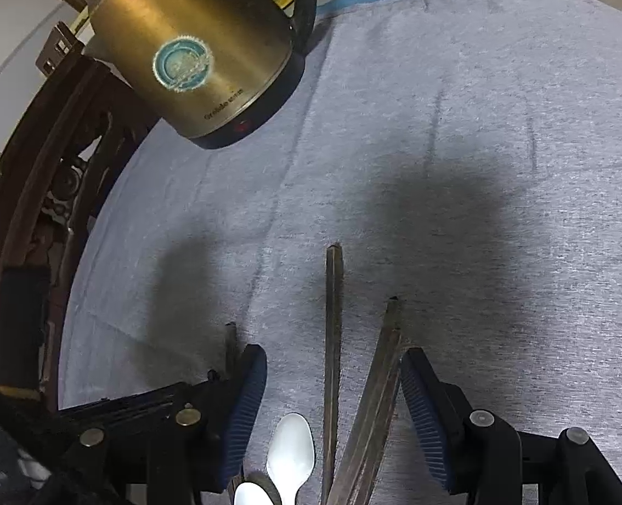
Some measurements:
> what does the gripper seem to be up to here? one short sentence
it looks like it's reaching for or handling the utensils between its fingers, though the exact task isn't clear.
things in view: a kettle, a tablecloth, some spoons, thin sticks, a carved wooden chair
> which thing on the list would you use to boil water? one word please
kettle
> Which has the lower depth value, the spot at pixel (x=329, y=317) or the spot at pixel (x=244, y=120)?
the spot at pixel (x=329, y=317)
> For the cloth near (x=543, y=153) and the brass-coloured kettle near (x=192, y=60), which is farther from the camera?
the brass-coloured kettle
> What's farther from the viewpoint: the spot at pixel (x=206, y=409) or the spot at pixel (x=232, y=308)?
the spot at pixel (x=232, y=308)
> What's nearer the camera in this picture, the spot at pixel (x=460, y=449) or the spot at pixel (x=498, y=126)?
the spot at pixel (x=460, y=449)
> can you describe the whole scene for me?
a black two-fingered gripper is over a table covered with a grey-blue cloth, with white spoons and some thin dark sticks around its fingers. a gold kettle with a black base and a round teal sticker sits at the top left. part of a dark carved wooden chair shows along the left side.
